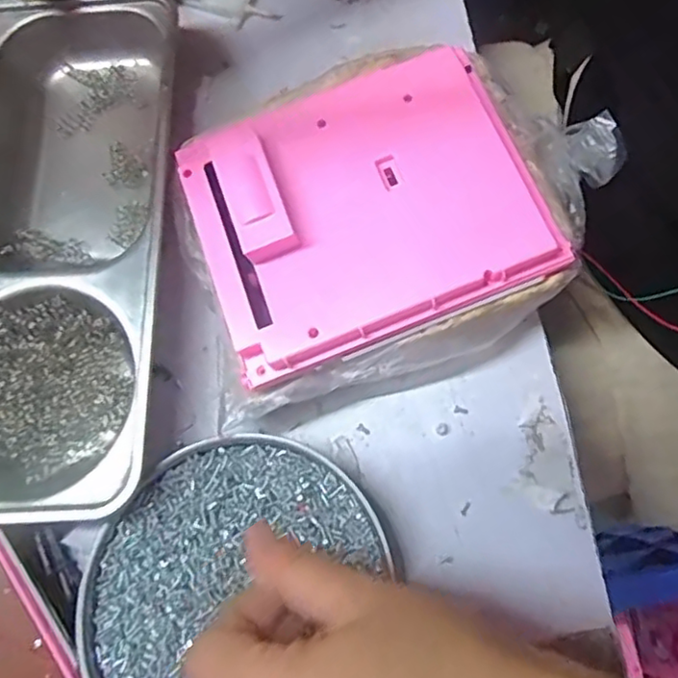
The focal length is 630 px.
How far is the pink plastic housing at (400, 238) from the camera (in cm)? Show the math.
Endpoints: (207, 272), (519, 152)
True span ~ 15.8 cm
Apparent span = sqrt((519 - 207)**2 + (272 - 152)**2) = 334 px
Distance = focal length * true span / apparent span = 630 * 15.8 / 334 = 29.8 cm
